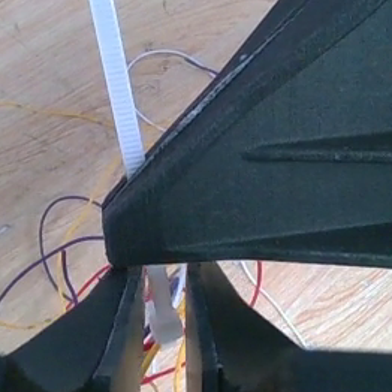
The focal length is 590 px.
Input: Is the point at (85,99) nearer than 100 cm to the camera or not?
Output: Yes.
Input: camera to the point at (83,289) distance pls
I need it in cm. Just the number.
Output: 36.9
Input: If I drew a straight line from the point at (83,289) to the point at (181,228), how long would it be (cm)? Just the number.
Output: 26.0
